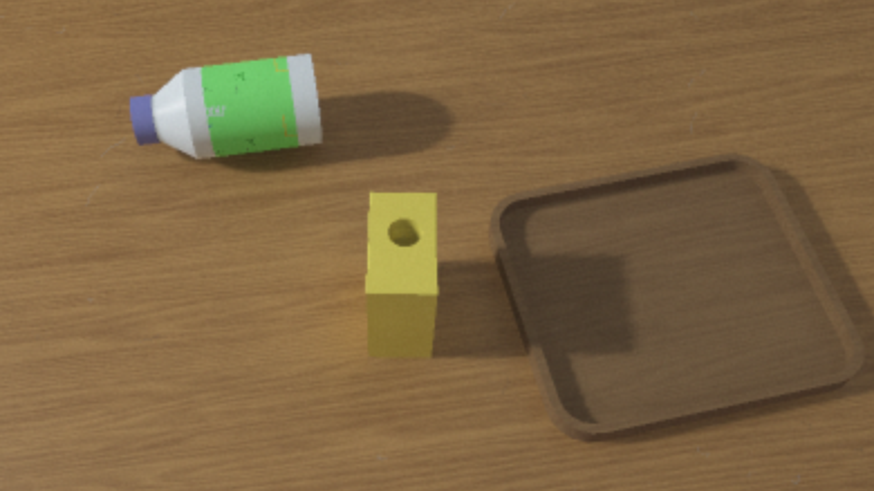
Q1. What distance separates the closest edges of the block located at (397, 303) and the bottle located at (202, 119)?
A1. Approx. 85 mm.

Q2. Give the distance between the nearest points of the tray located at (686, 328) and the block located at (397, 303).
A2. Approx. 39 mm.

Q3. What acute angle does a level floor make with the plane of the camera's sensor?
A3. Approx. 34°.

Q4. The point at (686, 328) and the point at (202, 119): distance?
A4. Approx. 314 mm.

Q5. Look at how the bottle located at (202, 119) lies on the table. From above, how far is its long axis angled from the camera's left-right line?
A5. Approx. 11°.

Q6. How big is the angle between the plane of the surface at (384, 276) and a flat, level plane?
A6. Approx. 0°.

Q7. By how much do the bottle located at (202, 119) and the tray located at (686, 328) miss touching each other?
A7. Approx. 118 mm.

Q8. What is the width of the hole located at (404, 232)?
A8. Approx. 18 mm.

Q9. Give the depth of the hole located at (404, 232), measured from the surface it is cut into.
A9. Approx. 18 mm.

